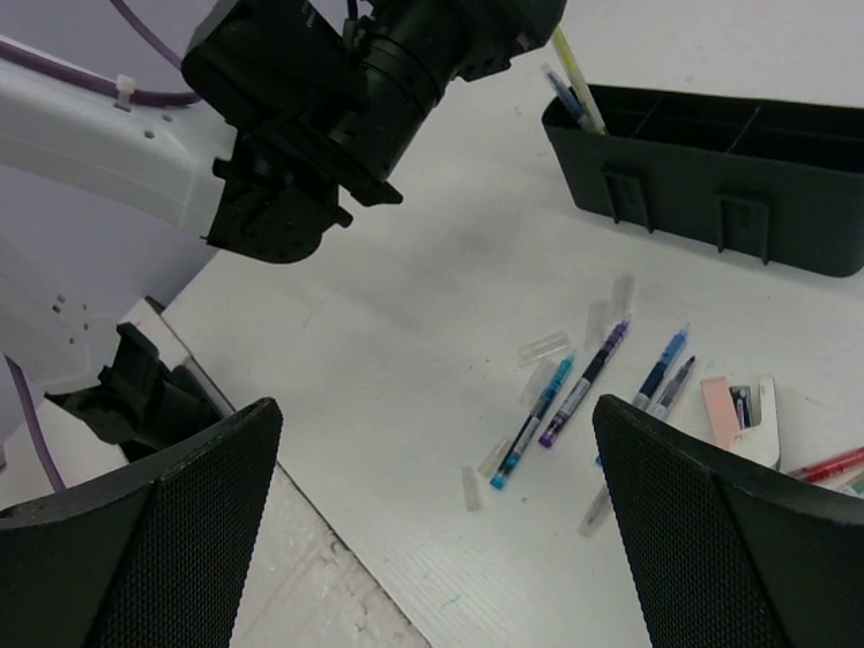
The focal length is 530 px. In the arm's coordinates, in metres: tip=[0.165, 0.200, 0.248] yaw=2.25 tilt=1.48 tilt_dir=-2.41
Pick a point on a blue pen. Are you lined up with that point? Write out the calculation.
Blue pen: pixel (532, 424)
Spot straight below the gripper: (615, 554)
Error right in the image ~ -0.043 m
Error up in the image ~ 0.095 m
Image right, in the arm's axes = (cos(yaw), sin(yaw)) = (cos(2.25), sin(2.25)) = (-0.628, 0.778)
Image up, in the arm's axes = (-sin(yaw), cos(yaw)) = (-0.778, -0.628)
Move = error right * image right + error up * image up = -0.043 * (-0.628, 0.778) + 0.095 * (-0.778, -0.628) = (-0.047, -0.093) m
New position = tip + move = (0.165, 0.200) + (-0.047, -0.093) = (0.118, 0.107) m
Distance to move = sqrt((-0.047)**2 + (-0.093)**2) = 0.104 m
Lined up (within 0.02 m)? 0.104 >= 0.02, so no
